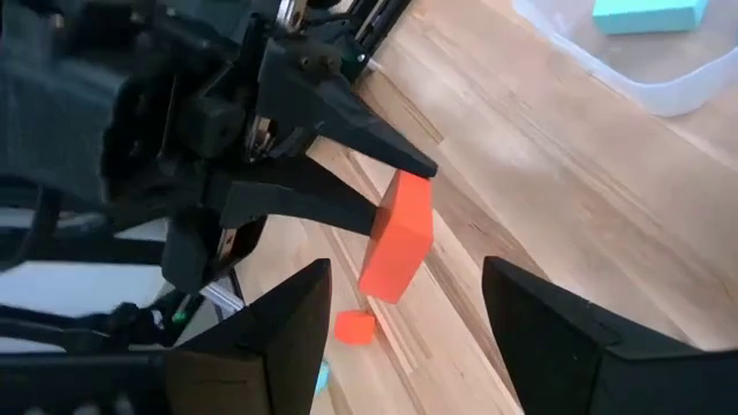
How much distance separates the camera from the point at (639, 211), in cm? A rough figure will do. 27 centimeters.
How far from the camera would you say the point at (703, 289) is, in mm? The depth is 238 millimeters.
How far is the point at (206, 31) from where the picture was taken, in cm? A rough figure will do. 14 centimeters, roughly.
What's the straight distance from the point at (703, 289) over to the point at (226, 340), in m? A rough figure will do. Around 0.30 meters.
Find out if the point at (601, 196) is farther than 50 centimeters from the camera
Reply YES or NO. NO.
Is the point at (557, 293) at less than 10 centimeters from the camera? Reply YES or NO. YES.
